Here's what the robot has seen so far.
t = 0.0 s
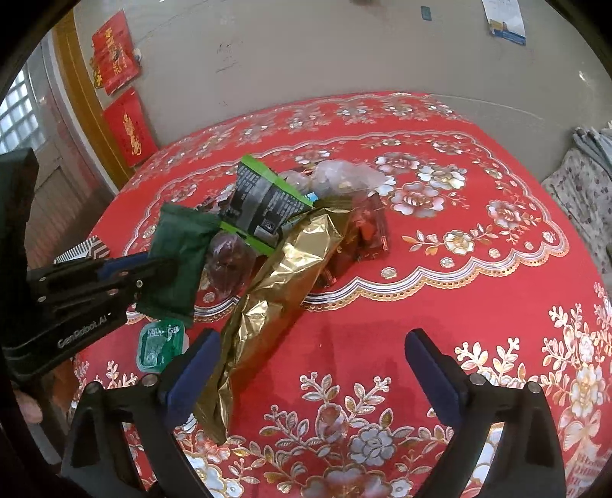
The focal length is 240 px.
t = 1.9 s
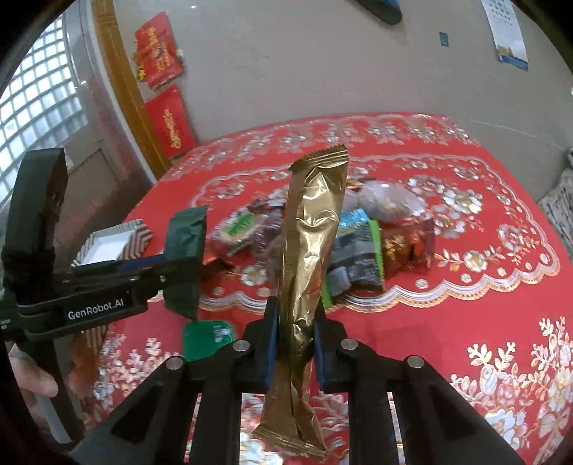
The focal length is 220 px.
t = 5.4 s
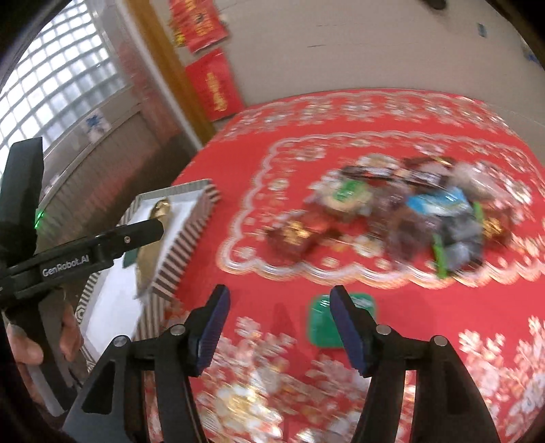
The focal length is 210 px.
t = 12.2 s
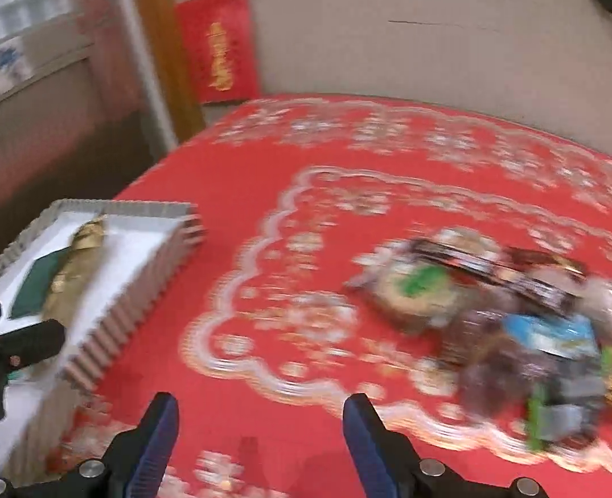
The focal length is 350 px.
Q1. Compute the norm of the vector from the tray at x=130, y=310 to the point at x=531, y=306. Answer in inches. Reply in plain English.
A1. The distance is about 11.3 inches.

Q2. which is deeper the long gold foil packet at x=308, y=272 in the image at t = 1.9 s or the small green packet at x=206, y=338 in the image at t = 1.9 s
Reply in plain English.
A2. I think the small green packet.

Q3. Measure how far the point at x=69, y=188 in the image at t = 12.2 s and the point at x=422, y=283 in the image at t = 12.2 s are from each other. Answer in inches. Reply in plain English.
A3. ~24.2 inches

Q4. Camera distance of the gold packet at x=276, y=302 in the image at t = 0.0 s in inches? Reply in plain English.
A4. Close to 5.6 inches.

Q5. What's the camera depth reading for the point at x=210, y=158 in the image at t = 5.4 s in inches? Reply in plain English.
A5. The point at x=210, y=158 in the image at t = 5.4 s sits about 17.3 inches away.

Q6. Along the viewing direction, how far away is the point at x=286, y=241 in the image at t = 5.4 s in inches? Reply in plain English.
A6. Approximately 7.9 inches.

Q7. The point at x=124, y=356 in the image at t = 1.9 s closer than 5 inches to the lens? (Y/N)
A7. N

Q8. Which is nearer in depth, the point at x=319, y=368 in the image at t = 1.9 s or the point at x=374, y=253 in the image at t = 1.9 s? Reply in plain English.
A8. The point at x=319, y=368 in the image at t = 1.9 s is nearer the lens.

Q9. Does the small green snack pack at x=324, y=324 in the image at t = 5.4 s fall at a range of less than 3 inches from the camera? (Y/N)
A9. N

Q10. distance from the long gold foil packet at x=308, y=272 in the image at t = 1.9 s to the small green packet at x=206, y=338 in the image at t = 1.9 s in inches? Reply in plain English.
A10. 4.6 inches

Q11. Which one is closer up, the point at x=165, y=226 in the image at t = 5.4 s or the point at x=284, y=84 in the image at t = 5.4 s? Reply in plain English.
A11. Should be the point at x=165, y=226 in the image at t = 5.4 s.

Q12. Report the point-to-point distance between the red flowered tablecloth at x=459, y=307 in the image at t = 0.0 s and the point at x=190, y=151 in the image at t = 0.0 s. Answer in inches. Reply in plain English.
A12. It's about 22.6 inches.

